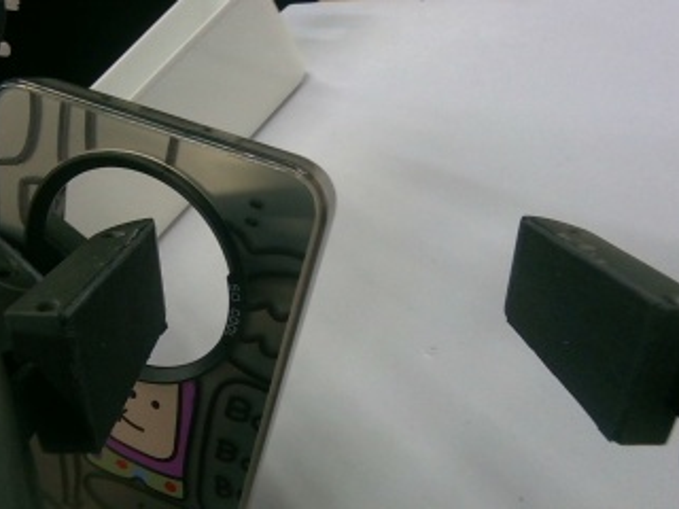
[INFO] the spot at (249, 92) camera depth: 36.7 centimeters
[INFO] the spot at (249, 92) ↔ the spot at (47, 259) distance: 28.1 centimeters
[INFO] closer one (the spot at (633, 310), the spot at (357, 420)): The spot at (633, 310)
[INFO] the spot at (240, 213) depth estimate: 9.6 centimeters
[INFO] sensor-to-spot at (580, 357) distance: 8.5 centimeters
